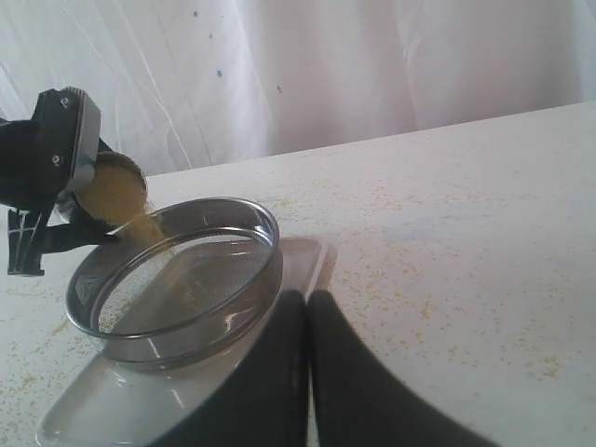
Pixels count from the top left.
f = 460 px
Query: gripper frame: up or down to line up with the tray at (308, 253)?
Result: Move down.
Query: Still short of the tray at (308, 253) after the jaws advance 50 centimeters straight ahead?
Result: No
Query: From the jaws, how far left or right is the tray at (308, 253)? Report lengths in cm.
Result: Close to 1.5 centimeters to the right.
